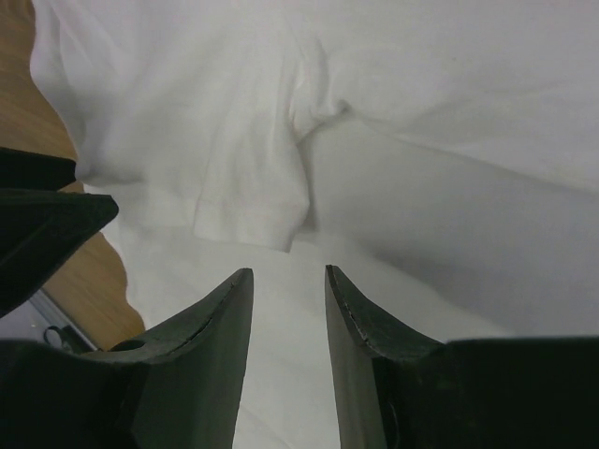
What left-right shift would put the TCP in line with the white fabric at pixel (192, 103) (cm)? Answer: 5.3 centimetres to the left
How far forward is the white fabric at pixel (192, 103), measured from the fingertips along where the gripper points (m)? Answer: approximately 0.098 metres
